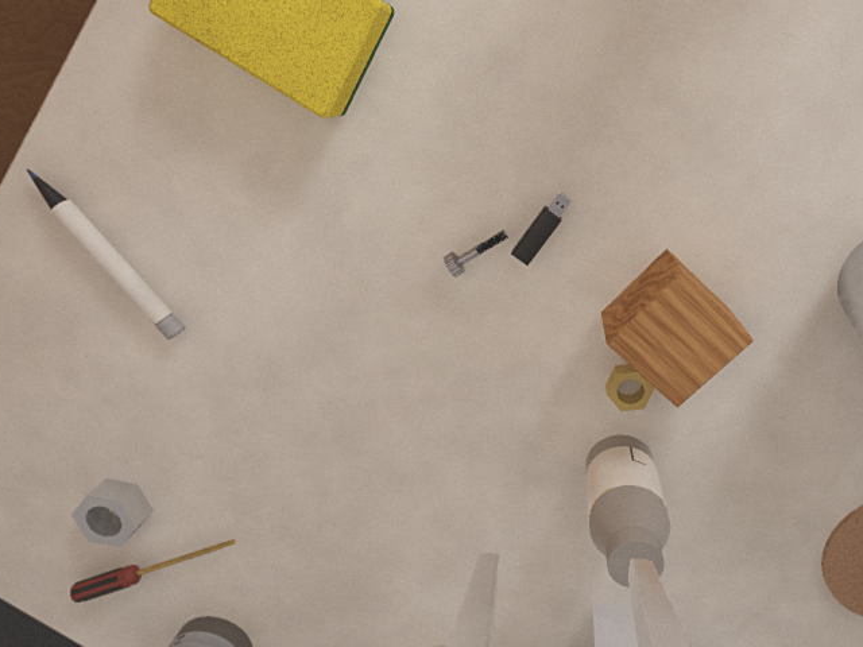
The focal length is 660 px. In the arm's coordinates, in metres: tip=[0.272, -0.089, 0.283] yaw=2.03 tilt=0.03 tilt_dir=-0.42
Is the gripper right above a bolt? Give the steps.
Bolt: at (473, 252)
Where the gripper would land: (561, 287)
Error right in the picture ≈ -0.053 m
Error up in the picture ≈ 0.022 m
Picture right, in the arm's axes = (cos(yaw), sin(yaw)) = (cos(2.03), sin(2.03)) = (-0.443, 0.896)
Picture up, in the arm's axes = (-sin(yaw), cos(yaw)) = (-0.896, -0.443)
Move = error right × picture right + error up × picture up = -0.053 × (-0.443, 0.896) + 0.022 × (-0.896, -0.443) = (0.004, -0.057) m
Target = tip + move = (0.272, -0.089) + (0.004, -0.057) = (0.276, -0.146) m
Distance to move = √(0.004² + (-0.057)²) = 0.057 m
Lined up (within 0.02 m)? 0.057 ≥ 0.02, so no
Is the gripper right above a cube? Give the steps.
Cube: at (673, 329)
Where the gripper would land: (561, 287)
Error right in the picture ≈ 0.059 m
Error up in the picture ≈ -0.003 m
Picture right, in the arm's axes = (cos(yaw), sin(yaw)) = (cos(2.03), sin(2.03)) = (-0.443, 0.896)
Picture up, in the arm's axes = (-sin(yaw), cos(yaw)) = (-0.896, -0.443)
Move = error right × picture right + error up × picture up = 0.059 × (-0.443, 0.896) + (-0.003) × (-0.896, -0.443) = (-0.023, 0.054) m
Target = tip + move = (0.272, -0.089) + (-0.023, 0.054) = (0.249, -0.035) m
Distance to move = √((-0.023)² + 0.054²) = 0.059 m
Lined up (within 0.02 m)? 0.059 ≥ 0.02, so no
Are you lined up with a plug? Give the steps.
Plug: at (541, 229)
Where the gripper would land: (561, 287)
Error right in the picture ≈ -0.014 m
Error up in the picture ≈ 0.037 m
Picture right, in the arm's axes = (cos(yaw), sin(yaw)) = (cos(2.03), sin(2.03)) = (-0.443, 0.896)
Picture up, in the arm's axes = (-sin(yaw), cos(yaw)) = (-0.896, -0.443)
Move = error right × picture right + error up × picture up = -0.014 × (-0.443, 0.896) + 0.037 × (-0.896, -0.443) = (-0.027, -0.029) m
Target = tip + move = (0.272, -0.089) + (-0.027, -0.029) = (0.245, -0.118) m
Distance to move = √((-0.027)² + (-0.029)²) = 0.040 m
Lined up (within 0.02 m)? 0.040 ≥ 0.02, so no
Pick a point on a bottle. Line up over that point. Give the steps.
Bottle: at (626, 504)
Where the gripper would land: (561, 287)
Error right in the picture ≈ 0.041 m
Error up in the picture ≈ -0.102 m
Picture right, in the arm's axes = (cos(yaw), sin(yaw)) = (cos(2.03), sin(2.03)) = (-0.443, 0.896)
Picture up, in the arm's axes = (-sin(yaw), cos(yaw)) = (-0.896, -0.443)
Move = error right × picture right + error up × picture up = 0.041 × (-0.443, 0.896) + (-0.102) × (-0.896, -0.443) = (0.073, 0.082) m
Target = tip + move = (0.272, -0.089) + (0.073, 0.082) = (0.345, -0.007) m
Distance to move = √(0.073² + 0.082²) = 0.110 m
Lined up to begin with (within 0.02 m)? 0.110 ≥ 0.02, so no
